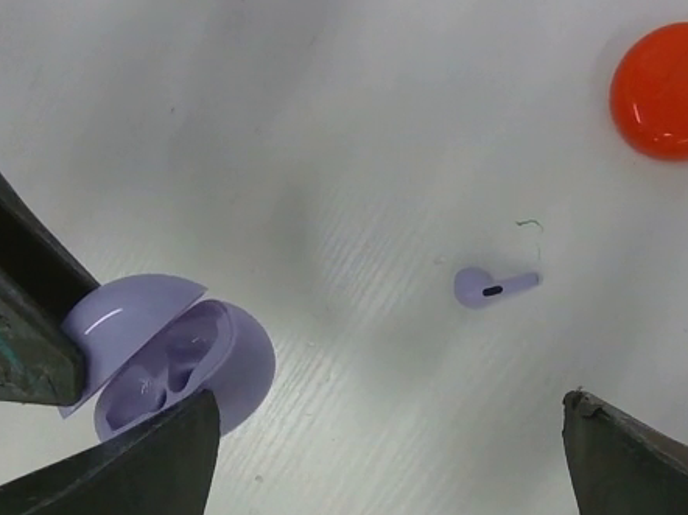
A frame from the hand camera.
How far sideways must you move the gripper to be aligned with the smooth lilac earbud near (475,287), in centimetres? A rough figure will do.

Right by 3 cm

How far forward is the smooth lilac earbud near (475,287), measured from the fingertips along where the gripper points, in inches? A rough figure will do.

3 in

